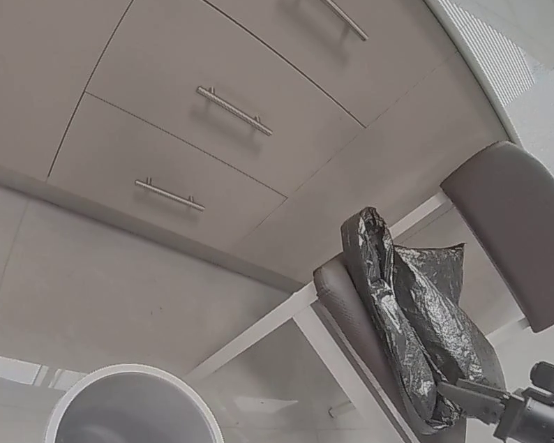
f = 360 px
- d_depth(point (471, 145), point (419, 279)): 22.1 cm
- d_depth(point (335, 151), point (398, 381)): 31.1 cm
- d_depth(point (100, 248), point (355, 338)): 32.7 cm
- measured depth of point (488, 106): 67.7 cm
